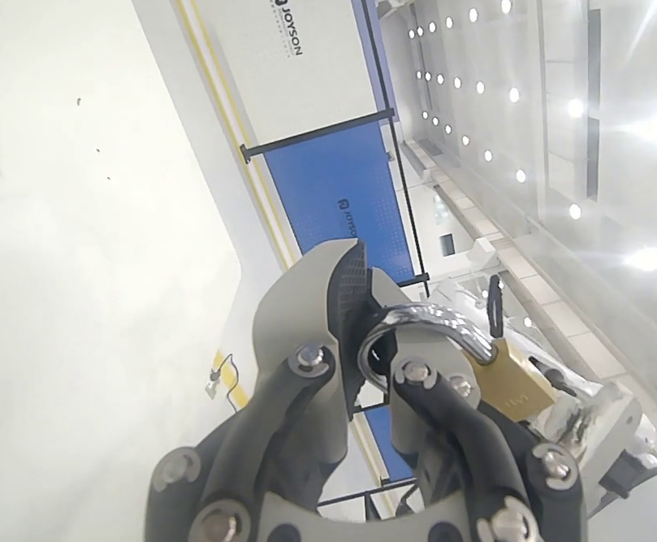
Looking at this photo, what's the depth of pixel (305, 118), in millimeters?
2988
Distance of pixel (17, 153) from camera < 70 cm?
Yes
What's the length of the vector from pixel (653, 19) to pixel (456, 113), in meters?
4.184
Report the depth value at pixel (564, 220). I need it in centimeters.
572.0
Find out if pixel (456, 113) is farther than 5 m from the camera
Yes
